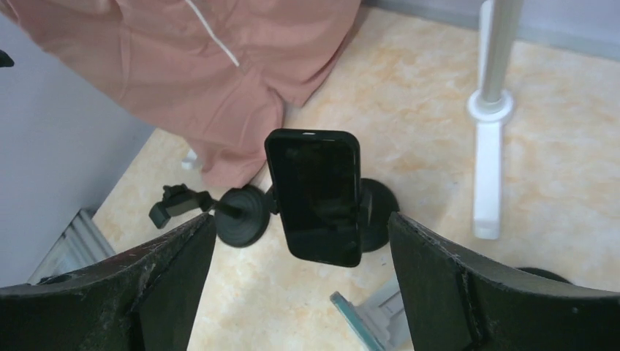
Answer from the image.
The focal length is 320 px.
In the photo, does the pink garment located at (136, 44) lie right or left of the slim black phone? left
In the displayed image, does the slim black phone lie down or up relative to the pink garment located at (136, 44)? down
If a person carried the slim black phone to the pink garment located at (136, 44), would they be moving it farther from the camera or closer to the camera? farther
